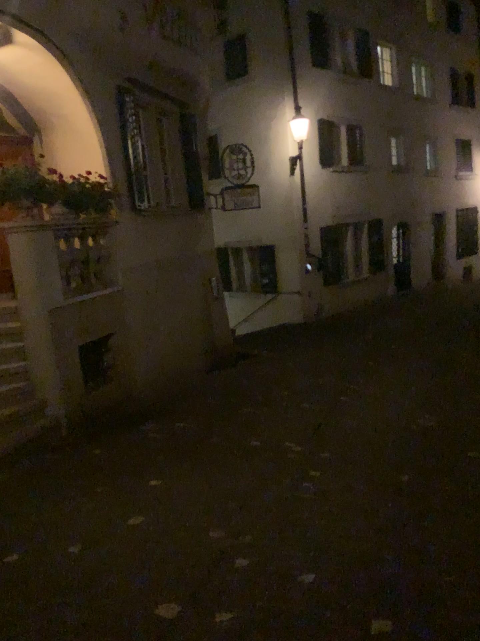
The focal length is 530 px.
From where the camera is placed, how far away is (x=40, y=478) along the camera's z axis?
14.4 ft

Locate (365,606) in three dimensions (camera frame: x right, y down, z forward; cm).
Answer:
(62, 143, 258)

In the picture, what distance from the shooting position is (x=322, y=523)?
3.48m

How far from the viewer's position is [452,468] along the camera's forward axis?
4.26m

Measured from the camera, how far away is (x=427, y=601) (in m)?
2.60

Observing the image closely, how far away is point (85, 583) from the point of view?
2.91 m

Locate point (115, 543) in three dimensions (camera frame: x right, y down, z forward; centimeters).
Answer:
(-78, 145, 334)

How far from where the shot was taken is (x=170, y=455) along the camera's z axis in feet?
16.1

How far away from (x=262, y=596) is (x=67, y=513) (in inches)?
66.7

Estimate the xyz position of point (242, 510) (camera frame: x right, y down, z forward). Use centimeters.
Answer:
(3, 141, 377)

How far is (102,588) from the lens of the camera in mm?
2857

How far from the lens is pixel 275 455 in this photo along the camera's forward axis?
486 centimetres

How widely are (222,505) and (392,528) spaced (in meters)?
1.21

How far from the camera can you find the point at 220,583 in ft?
9.41
